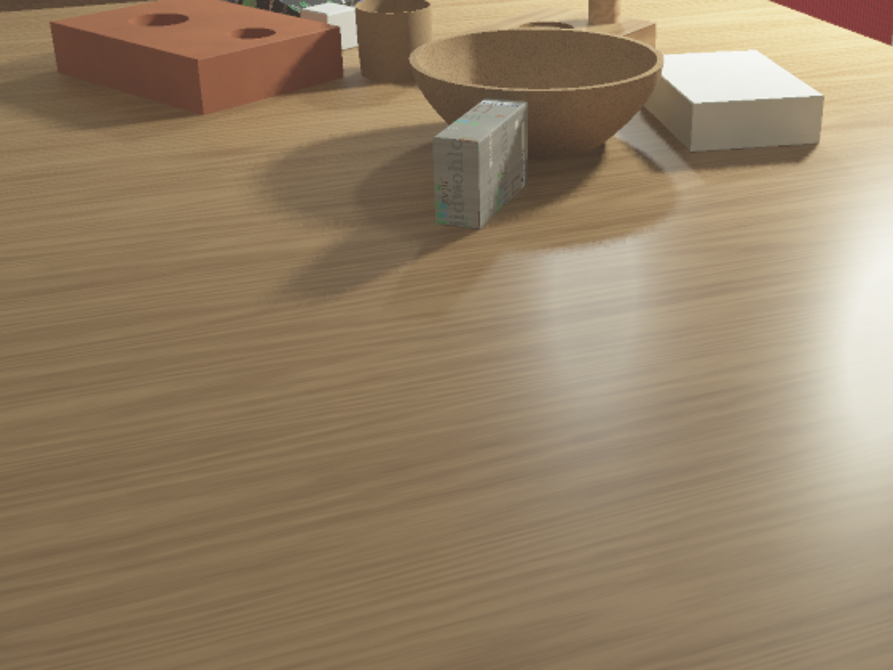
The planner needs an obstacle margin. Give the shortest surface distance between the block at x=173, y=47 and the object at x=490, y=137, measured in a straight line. 225 mm.
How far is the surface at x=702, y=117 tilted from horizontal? 90 deg.
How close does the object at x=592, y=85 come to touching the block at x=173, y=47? 122 mm.
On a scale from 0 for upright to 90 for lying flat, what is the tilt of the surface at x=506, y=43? 18 deg.
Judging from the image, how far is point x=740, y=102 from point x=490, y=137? 190 mm.
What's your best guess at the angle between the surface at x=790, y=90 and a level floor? 1 deg.
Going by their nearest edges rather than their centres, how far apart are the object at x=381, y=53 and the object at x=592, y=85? 84 mm.
